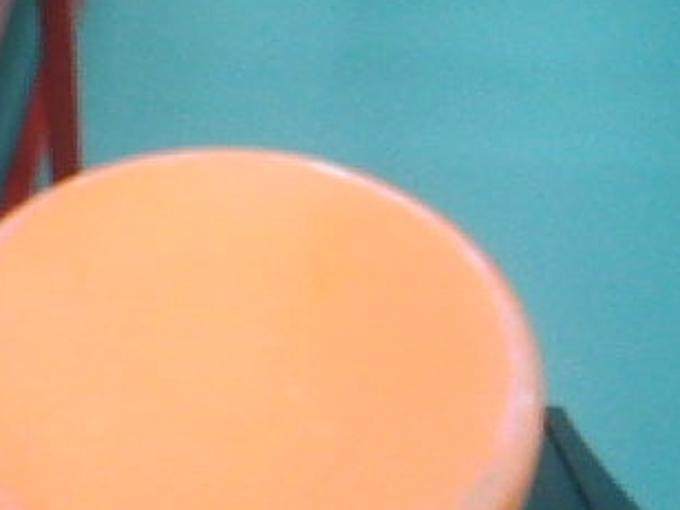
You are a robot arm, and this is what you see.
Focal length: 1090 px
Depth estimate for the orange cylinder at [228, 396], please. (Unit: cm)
8.7 cm

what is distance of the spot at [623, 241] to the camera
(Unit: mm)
1758 mm

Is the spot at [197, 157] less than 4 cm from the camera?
nope

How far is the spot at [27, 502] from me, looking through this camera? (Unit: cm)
7.8 cm

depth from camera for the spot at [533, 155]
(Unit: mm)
1895 mm

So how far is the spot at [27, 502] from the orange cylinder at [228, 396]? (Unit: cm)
1.8 cm

